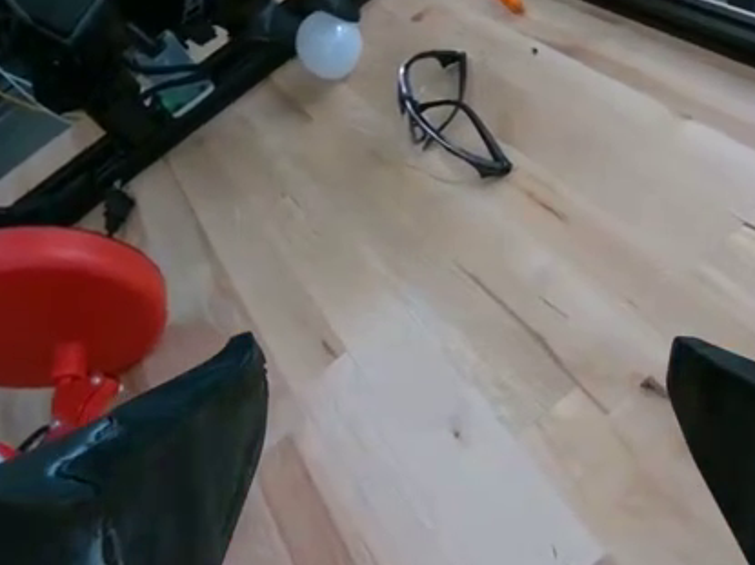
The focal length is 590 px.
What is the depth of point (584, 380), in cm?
30.3
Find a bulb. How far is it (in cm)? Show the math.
Pixel: (328, 40)
Endpoints: (297, 35), (357, 58)
Span in pixels = sqrt((357 - 297)**2 + (58 - 35)**2) = 64 px
Actual span ~ 5.5 cm
Depth = focal length * actual span / span in pixels = 590 * 5.5 / 64 = 50.7 cm
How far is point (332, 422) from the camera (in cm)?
34.4
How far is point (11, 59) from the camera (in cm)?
47.4
